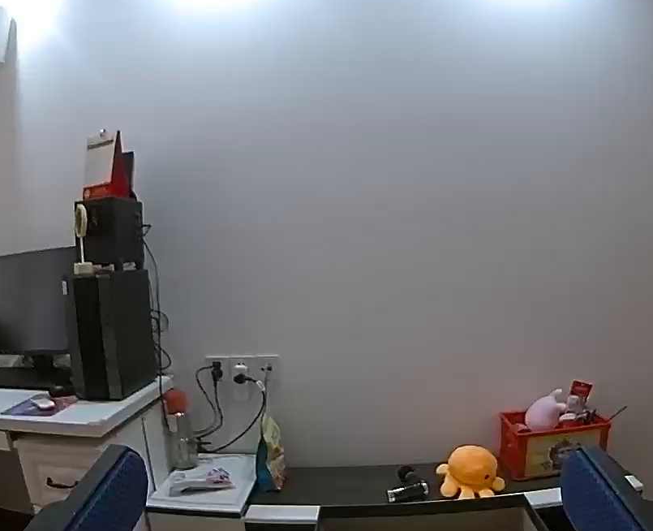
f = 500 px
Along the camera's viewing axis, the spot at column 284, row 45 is 161.2 centimeters out.
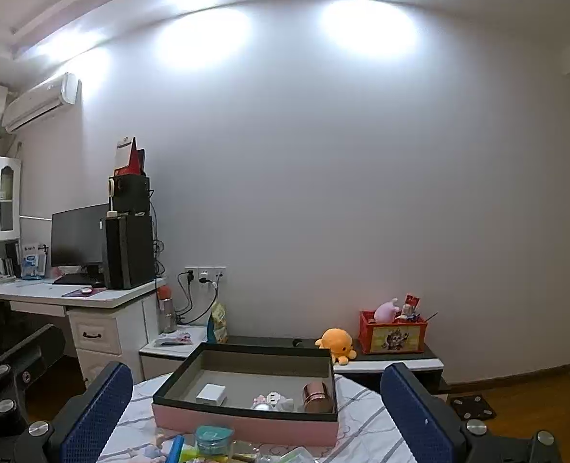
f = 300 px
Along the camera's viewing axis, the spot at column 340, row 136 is 154.7 centimeters out.
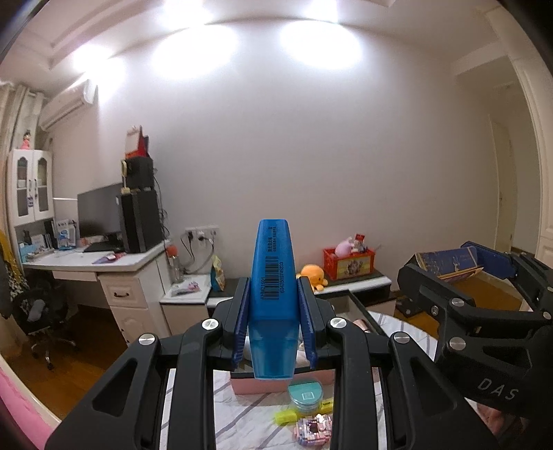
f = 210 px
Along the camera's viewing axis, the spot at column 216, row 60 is 122.5 centimeters out.
